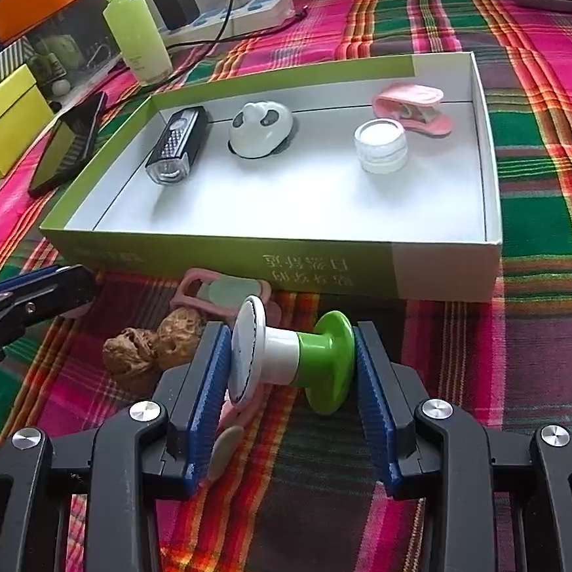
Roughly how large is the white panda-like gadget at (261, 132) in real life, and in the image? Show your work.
Actual size: about 3.6 cm
Edges: (261, 101), (261, 158)
Apparent size = 158 - 101 = 57 px
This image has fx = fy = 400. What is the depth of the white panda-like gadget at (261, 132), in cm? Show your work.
Distance from the camera = focal length * actual size / apparent size = 400 * 3.6 / 57 = 25.3 cm
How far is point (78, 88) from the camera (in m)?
0.575
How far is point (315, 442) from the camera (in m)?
0.127
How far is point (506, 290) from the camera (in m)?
0.141
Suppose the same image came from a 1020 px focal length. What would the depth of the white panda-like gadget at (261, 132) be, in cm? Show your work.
Distance from the camera = focal length * actual size / apparent size = 1020 * 3.6 / 57 = 64.4 cm
